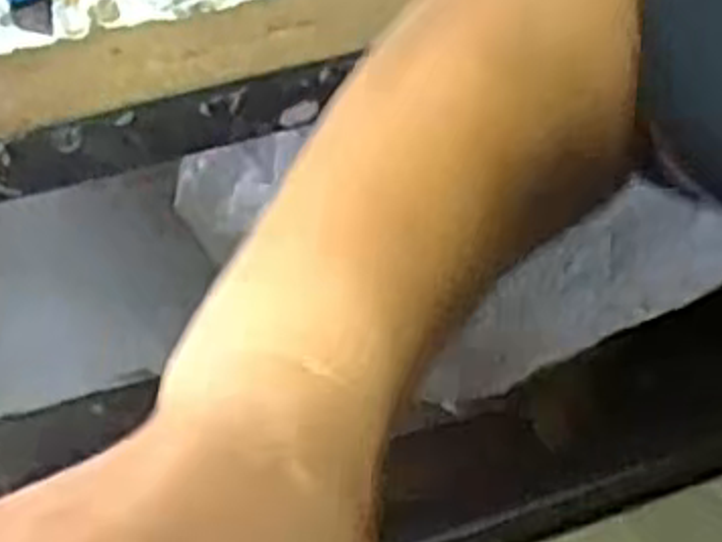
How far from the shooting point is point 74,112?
530mm

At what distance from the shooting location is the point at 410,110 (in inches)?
12.18

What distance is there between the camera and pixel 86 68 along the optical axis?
539 millimetres

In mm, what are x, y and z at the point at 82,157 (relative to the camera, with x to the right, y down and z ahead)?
(-125, -51, 547)

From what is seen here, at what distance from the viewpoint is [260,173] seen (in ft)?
2.798

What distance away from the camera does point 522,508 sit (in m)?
1.001

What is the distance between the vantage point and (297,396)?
0.811 ft

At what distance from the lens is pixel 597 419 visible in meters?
1.014

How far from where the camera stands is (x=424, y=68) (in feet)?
1.059

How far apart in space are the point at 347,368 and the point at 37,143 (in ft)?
1.046

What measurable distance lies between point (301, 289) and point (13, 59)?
0.322 meters

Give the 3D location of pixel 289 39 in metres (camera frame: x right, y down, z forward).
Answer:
(-0.033, -0.107, 0.564)

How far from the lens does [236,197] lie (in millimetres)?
867

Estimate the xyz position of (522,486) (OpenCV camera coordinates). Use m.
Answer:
(0.122, 0.163, 0.998)
